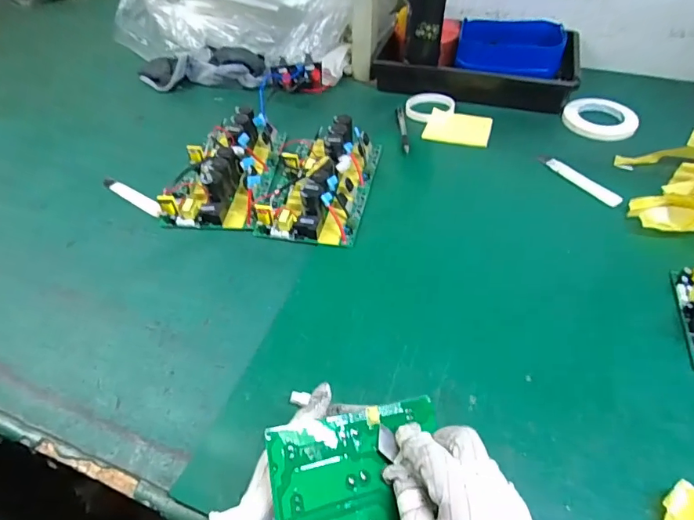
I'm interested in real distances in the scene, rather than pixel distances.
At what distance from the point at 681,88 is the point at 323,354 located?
33.09 inches

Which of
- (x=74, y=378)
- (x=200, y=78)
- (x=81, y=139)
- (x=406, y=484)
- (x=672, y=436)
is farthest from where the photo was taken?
(x=200, y=78)

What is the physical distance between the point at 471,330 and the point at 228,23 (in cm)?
89.2

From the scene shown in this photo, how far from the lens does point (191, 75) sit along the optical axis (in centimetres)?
92.3

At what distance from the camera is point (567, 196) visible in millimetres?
654

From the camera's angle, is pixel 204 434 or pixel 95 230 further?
pixel 95 230

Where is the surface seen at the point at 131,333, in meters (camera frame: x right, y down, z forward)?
(-0.244, 0.083, 0.503)

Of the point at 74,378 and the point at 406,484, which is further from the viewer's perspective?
the point at 74,378

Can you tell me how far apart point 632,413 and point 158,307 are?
514 mm

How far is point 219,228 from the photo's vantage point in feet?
1.998

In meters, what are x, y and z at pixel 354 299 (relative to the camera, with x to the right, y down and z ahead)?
(0.009, 0.047, 0.524)

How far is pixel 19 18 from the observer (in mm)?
1261

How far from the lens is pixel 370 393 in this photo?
43.9 centimetres

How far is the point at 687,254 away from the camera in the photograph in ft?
1.803

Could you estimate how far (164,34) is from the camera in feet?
3.457

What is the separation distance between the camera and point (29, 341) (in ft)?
1.626

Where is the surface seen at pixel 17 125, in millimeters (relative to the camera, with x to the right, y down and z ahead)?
(-608, -248, 817)

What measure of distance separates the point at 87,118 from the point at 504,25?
0.826m

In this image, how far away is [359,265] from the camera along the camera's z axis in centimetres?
56.6

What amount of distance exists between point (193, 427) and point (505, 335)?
1.114ft

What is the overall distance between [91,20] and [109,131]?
638 mm

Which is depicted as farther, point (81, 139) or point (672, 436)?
point (81, 139)

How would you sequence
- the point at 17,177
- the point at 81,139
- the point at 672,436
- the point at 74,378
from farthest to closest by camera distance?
the point at 81,139
the point at 17,177
the point at 74,378
the point at 672,436
